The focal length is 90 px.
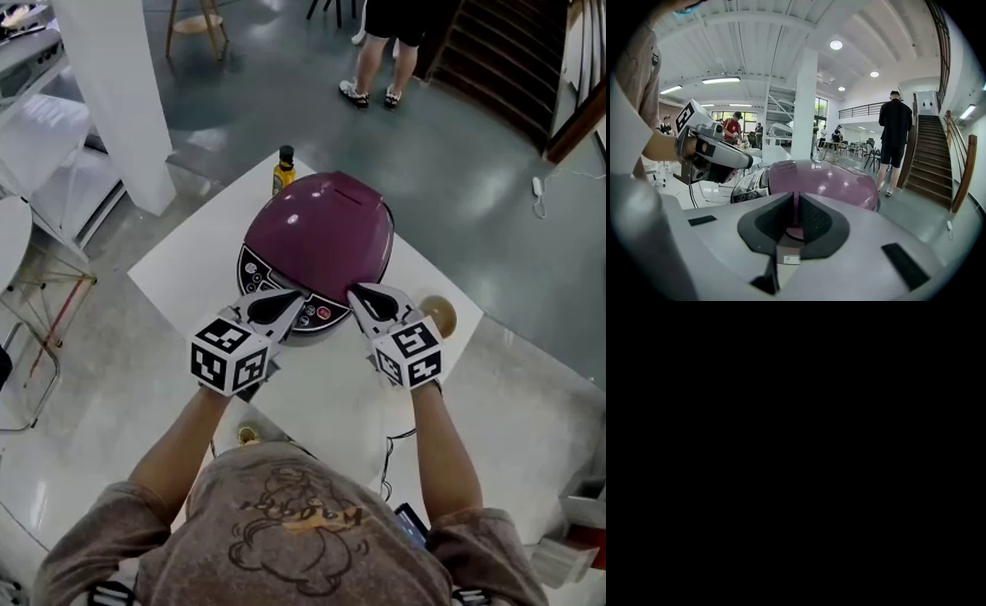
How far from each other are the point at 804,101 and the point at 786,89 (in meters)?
0.458

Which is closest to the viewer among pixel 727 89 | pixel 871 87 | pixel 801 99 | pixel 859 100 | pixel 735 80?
pixel 801 99

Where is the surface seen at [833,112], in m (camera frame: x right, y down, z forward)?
(3.125, -3.154, 7.087)

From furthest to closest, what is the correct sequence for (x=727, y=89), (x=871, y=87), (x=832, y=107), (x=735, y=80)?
(x=832, y=107) → (x=871, y=87) → (x=727, y=89) → (x=735, y=80)

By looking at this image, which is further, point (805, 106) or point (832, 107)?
point (832, 107)

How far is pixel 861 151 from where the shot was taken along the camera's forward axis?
459.5 cm

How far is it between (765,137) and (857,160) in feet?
12.686

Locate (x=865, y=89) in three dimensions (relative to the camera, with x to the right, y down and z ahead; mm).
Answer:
(4991, -4374, 4796)

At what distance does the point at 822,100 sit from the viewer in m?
7.150

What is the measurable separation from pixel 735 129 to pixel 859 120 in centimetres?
739.8

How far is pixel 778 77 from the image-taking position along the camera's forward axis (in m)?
2.363

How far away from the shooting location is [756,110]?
17.010ft

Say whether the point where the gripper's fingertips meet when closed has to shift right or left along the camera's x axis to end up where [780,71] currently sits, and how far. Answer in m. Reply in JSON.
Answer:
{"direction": "left", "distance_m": 0.476}

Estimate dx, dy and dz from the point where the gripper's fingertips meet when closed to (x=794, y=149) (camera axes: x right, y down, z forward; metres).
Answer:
(-0.043, -0.051, 1.230)

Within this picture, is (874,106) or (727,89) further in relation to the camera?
(874,106)

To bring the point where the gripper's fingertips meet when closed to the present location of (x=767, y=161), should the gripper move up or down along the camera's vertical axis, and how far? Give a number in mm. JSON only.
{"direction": "down", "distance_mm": 158}

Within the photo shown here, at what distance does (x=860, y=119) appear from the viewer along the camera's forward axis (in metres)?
5.583

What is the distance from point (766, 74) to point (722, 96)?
10.311 feet

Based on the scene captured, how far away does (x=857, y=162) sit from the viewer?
323.8 centimetres

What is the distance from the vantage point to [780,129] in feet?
4.662

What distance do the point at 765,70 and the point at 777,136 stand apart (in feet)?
7.157

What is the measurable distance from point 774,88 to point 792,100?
22.79 inches

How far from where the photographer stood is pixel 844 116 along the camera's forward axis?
6.898 metres

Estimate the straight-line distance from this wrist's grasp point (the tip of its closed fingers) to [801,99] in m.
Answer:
1.330

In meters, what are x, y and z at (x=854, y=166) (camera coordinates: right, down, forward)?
(1.945, 0.605, 2.690)

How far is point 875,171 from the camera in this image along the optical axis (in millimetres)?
2110

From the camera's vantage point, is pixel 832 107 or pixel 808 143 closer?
pixel 808 143
